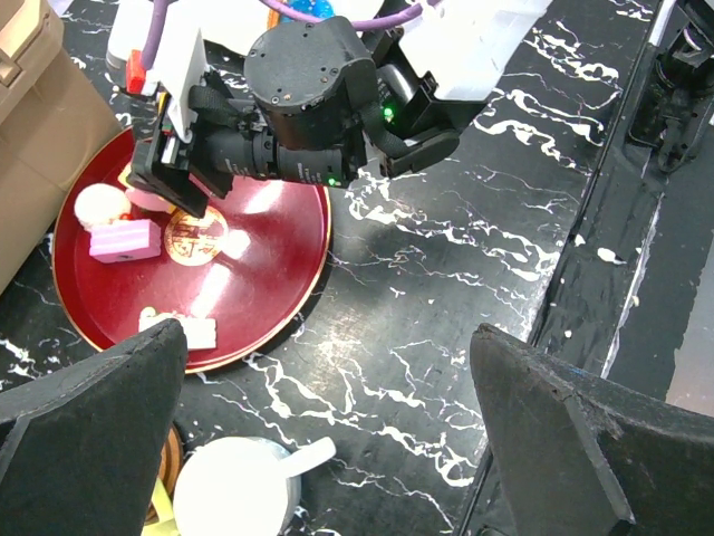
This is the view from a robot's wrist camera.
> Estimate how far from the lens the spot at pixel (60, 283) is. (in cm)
48.8 cm.
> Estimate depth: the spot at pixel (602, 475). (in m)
0.078 m.
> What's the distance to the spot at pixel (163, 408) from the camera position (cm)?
12.7 cm.
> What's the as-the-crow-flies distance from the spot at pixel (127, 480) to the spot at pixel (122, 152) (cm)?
52.5 cm.
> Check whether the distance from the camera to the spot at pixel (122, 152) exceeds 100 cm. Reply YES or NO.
NO.
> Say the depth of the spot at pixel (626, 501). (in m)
0.072 m.
